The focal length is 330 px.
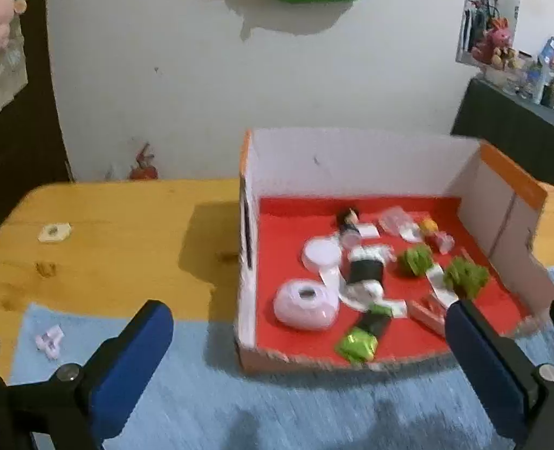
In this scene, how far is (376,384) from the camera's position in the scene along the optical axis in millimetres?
222

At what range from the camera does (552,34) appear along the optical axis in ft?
3.09

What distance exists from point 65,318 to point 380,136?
369mm

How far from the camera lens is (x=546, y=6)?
86.6 cm

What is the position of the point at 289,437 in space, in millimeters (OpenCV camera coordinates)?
(5, 145, 192)

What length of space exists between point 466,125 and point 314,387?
4.454 feet

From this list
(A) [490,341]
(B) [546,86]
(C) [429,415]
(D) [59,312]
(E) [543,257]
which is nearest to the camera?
(A) [490,341]

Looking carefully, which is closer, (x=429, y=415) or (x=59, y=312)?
(x=429, y=415)

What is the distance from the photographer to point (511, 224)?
0.935 feet

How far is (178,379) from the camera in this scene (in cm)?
22.6

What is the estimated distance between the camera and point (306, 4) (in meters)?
1.00

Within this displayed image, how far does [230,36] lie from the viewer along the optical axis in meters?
1.08

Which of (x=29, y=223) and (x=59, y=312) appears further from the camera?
(x=29, y=223)

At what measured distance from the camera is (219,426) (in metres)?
0.20

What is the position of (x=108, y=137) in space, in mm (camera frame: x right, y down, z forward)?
(-762, -376, 1312)

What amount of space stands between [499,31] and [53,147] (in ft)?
6.59

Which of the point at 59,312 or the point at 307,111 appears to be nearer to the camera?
the point at 59,312

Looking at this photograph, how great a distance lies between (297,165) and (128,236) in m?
0.21

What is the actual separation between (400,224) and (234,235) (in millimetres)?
190

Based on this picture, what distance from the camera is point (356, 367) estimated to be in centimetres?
19.3

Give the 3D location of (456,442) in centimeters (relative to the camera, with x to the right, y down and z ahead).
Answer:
(12.3, 15.9, 17.4)

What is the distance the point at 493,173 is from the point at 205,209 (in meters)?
0.35

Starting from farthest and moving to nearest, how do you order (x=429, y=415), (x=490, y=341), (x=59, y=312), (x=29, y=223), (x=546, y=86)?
(x=546, y=86) > (x=29, y=223) > (x=59, y=312) > (x=429, y=415) > (x=490, y=341)
